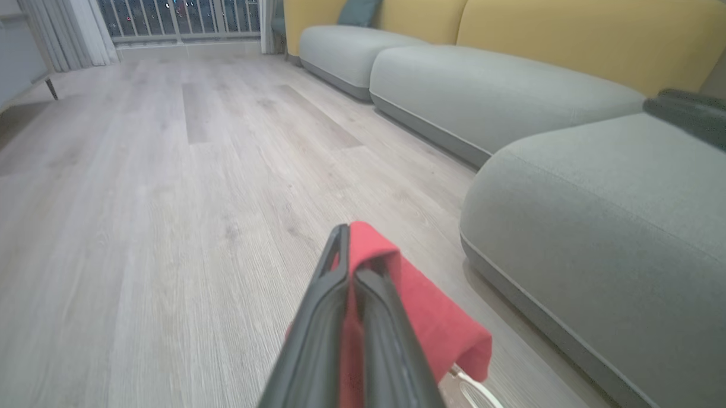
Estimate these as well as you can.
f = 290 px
Is the point at (x=627, y=215) further away from the camera than the point at (x=422, y=231)? True or false? False.
Does the point at (x=354, y=34) lie beyond 2.8 m of the camera? True or false? False.
Could you check if the point at (x=612, y=35) is closer to the camera than 0.68 m? True or false? False.
I need the actual distance from the point at (x=266, y=38) to the point at (x=612, y=35), not the on-screen one. [meters] Roughly is fine. Tell me briefly. About 3.36 m.
Is the point at (x=266, y=38) farther from the camera than the point at (x=74, y=370), or is it the other way around? Tell me briefly. Probably the point at (x=266, y=38).
Distance of the point at (x=227, y=194) from camera < 0.5 m? True or false? False.
Determine the distance from the point at (x=627, y=215) to the point at (x=354, y=34). [meters] Roughly is fine. Tell me briefly. Roughly 2.06 m.
In three-dimensional space, how far apart are the point at (x=74, y=370) and the point at (x=422, y=231)? [meters] Roughly is fine. Tell me briefly. About 0.85 m apart.
